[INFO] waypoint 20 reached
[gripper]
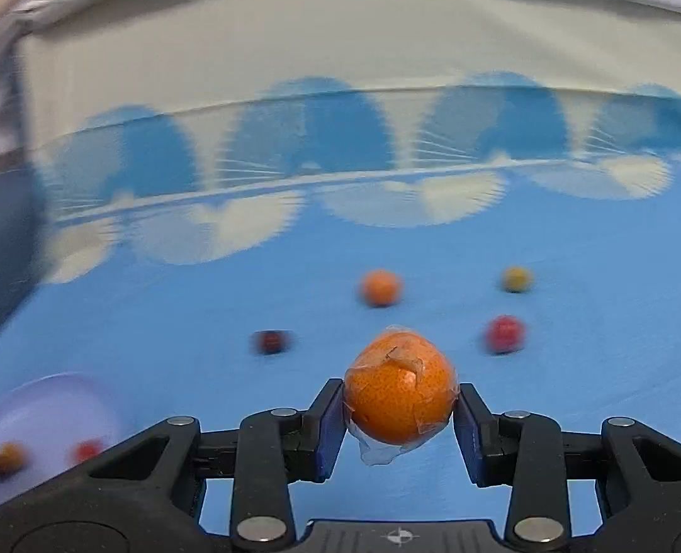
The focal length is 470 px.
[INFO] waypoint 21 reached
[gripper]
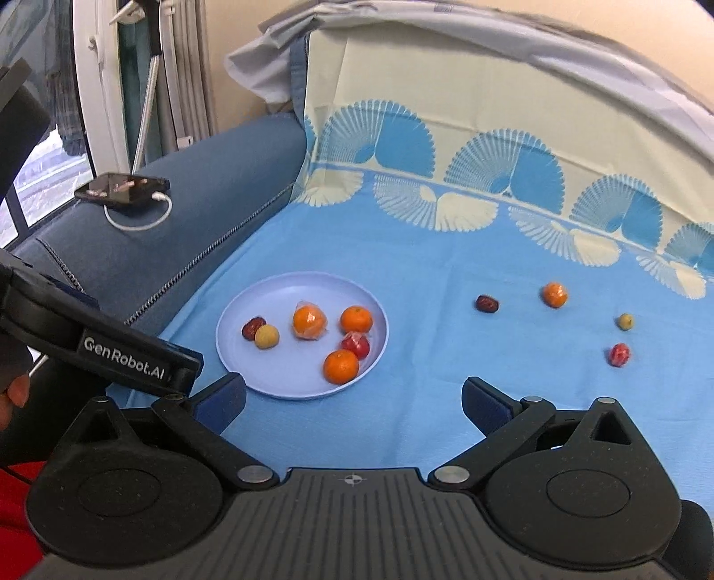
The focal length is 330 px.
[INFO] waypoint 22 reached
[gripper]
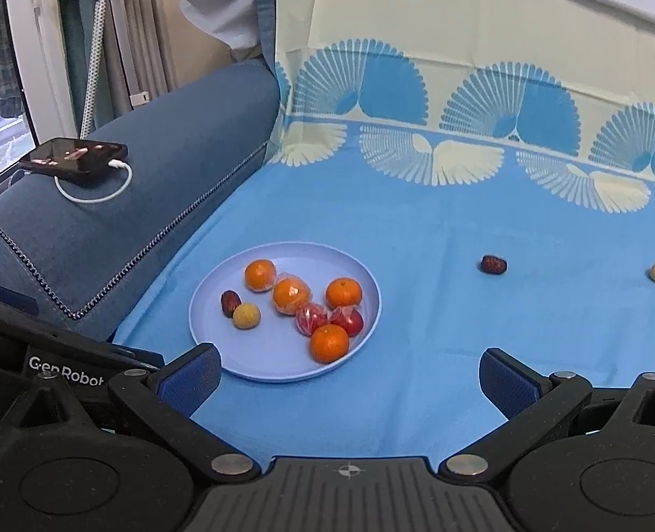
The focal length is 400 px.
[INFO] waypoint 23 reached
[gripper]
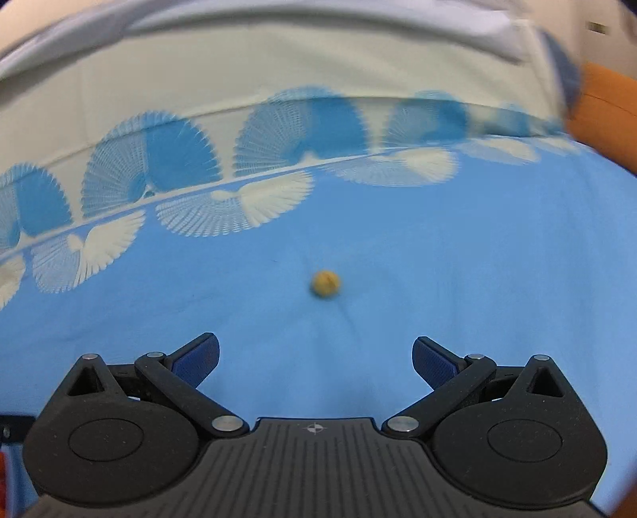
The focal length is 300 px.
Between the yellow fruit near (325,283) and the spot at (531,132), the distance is 869 millimetres.
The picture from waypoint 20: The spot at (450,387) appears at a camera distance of 128 millimetres.
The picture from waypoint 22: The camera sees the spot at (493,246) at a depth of 492 millimetres.
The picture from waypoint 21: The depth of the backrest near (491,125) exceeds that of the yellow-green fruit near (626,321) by 206 millimetres.
